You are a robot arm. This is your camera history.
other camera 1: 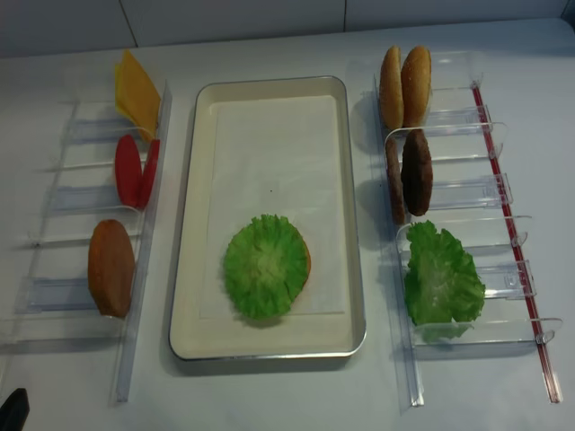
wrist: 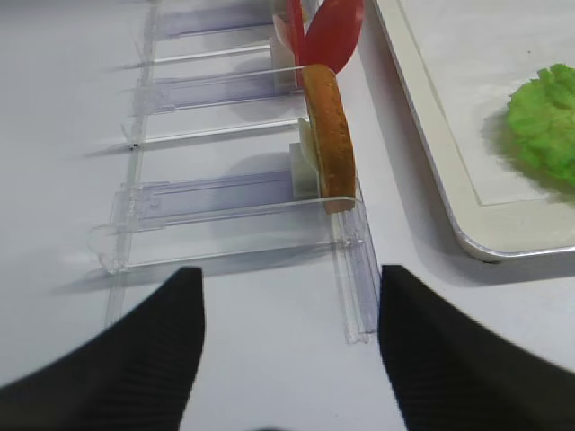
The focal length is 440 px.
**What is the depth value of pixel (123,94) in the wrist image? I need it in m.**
0.421 m

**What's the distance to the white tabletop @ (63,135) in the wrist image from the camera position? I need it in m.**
0.396 m

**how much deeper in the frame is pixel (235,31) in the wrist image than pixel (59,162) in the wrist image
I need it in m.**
0.083 m

